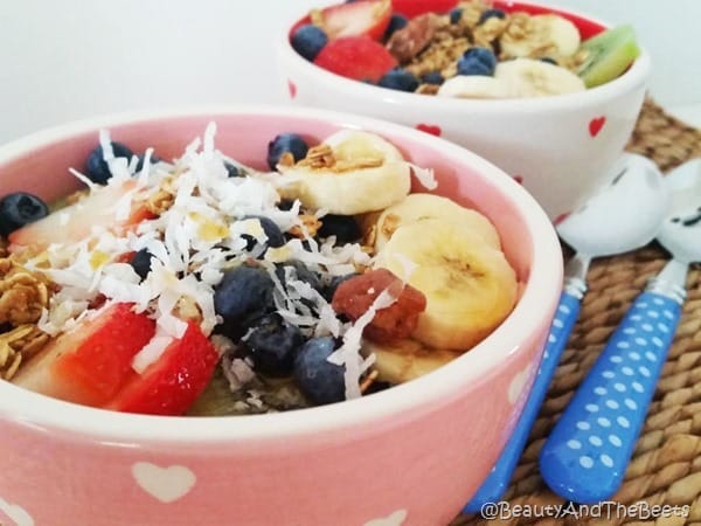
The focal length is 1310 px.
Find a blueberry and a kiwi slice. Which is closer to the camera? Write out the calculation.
Blueberry: at (242, 298), depth ≈ 30.6 cm
Kiwi slice: at (608, 55), depth ≈ 43.3 cm
Depths: 30.6 < 43.3
Closer to the camera: blueberry
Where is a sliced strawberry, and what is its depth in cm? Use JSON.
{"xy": [89, 357], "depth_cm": 28.7}
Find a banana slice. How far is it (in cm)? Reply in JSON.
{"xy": [451, 281], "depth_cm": 32.3}
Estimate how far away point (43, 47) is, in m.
0.45
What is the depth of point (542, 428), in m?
0.36
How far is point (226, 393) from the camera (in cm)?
29.8
